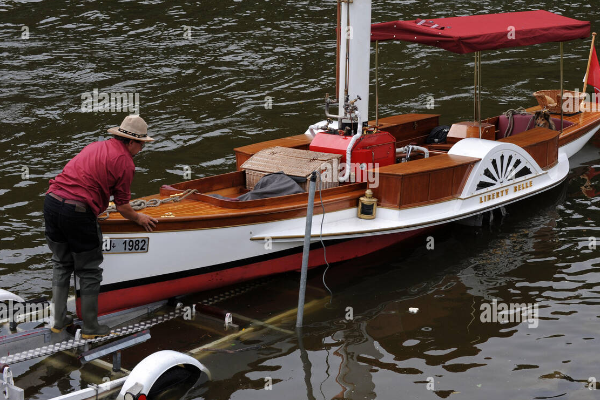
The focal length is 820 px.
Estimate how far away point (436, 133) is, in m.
13.367
